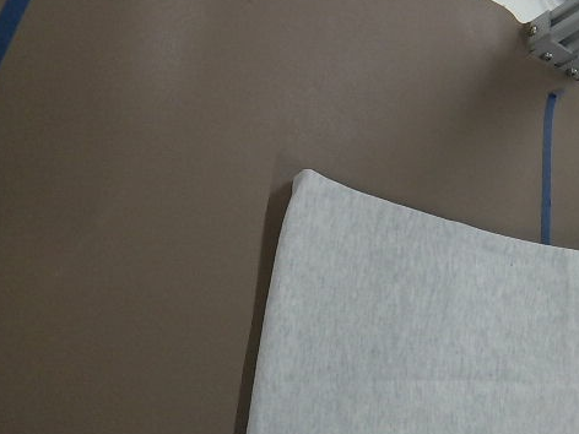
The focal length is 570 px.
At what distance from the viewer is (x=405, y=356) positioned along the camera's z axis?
0.357 m

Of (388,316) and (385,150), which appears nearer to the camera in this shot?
(388,316)

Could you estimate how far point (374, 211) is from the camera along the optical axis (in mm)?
372

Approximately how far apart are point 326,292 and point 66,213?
0.151m

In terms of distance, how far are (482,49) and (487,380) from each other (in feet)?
0.868

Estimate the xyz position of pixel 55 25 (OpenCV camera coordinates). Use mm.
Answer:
(-127, -105, 310)

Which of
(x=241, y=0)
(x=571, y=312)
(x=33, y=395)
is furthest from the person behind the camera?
(x=571, y=312)

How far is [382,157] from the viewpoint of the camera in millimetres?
391

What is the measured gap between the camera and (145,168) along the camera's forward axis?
313mm

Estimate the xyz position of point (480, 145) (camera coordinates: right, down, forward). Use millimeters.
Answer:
(148, -56, 438)

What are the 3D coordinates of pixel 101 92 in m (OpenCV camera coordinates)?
(-0.103, -0.068, 0.312)

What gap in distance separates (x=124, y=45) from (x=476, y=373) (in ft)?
0.991

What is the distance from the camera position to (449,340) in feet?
1.234

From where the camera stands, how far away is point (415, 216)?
38.5cm

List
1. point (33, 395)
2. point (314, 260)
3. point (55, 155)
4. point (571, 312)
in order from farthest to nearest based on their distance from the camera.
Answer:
point (571, 312) → point (314, 260) → point (55, 155) → point (33, 395)

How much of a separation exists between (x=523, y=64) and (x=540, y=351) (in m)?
0.243

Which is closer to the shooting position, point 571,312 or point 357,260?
point 357,260

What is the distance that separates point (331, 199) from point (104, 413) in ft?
0.572

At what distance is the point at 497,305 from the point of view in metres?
0.403

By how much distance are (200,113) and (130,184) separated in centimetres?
6.2

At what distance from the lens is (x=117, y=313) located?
288 mm

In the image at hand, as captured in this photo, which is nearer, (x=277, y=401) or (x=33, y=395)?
(x=33, y=395)

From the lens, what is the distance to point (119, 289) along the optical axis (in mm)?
291
